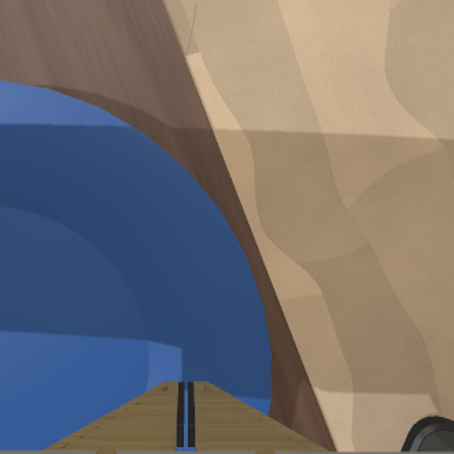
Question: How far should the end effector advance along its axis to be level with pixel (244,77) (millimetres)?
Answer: Around 28 millimetres to go.

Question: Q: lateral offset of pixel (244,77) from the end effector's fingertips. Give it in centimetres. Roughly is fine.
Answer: Should be 2 centimetres to the right.

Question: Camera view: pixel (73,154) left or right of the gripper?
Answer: left

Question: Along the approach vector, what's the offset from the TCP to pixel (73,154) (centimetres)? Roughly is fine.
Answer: Approx. 2 centimetres.

